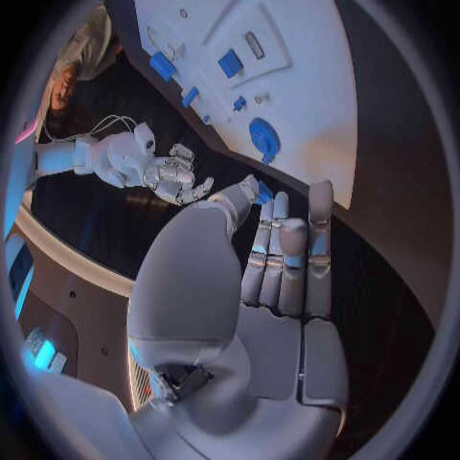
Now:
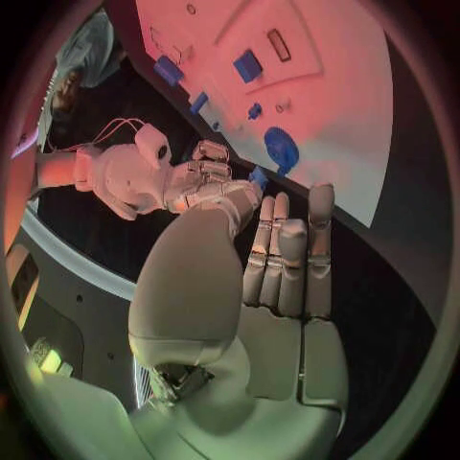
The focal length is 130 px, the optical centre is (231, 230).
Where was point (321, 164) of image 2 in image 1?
[300, 151]
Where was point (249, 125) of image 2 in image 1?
[235, 116]
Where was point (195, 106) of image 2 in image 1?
[186, 99]
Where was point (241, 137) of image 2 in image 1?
[229, 129]
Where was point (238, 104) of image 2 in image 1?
[225, 98]
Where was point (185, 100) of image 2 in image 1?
[178, 93]
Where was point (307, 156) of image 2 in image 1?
[287, 145]
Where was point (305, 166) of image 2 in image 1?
[286, 154]
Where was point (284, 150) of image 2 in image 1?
[266, 140]
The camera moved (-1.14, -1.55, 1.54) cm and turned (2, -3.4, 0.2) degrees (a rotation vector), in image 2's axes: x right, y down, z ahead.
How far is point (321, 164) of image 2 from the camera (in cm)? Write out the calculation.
Same point in image 1: (300, 151)
Lens distortion: too large to triangulate
Estimated depth ≈ 13.6 cm
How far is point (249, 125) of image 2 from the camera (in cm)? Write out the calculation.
Same point in image 1: (235, 116)
Lens distortion: too large to triangulate
Estimated depth ≈ 19.9 cm
